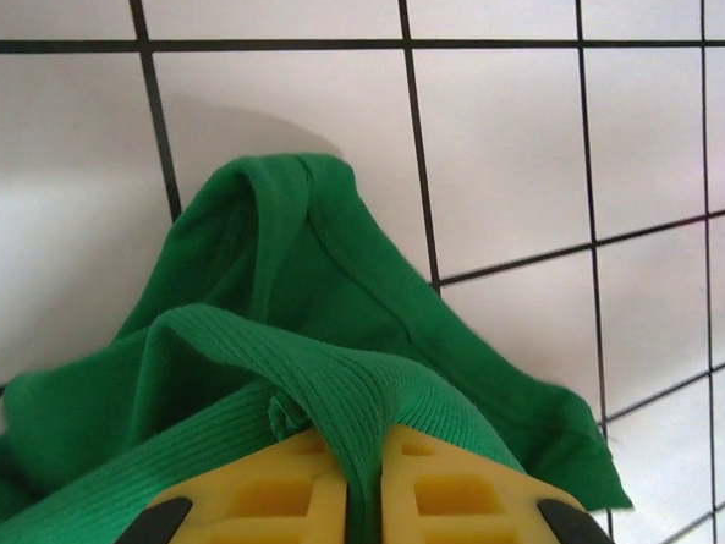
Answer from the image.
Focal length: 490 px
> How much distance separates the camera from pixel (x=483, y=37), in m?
Roughly 0.212m
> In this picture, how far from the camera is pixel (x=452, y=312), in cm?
Roughly 20.9cm
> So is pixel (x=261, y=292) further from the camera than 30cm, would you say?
Nope
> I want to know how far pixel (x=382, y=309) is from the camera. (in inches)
Roughly 7.6in
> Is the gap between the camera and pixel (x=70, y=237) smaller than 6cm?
Nope
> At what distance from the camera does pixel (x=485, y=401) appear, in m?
Roughly 0.222m
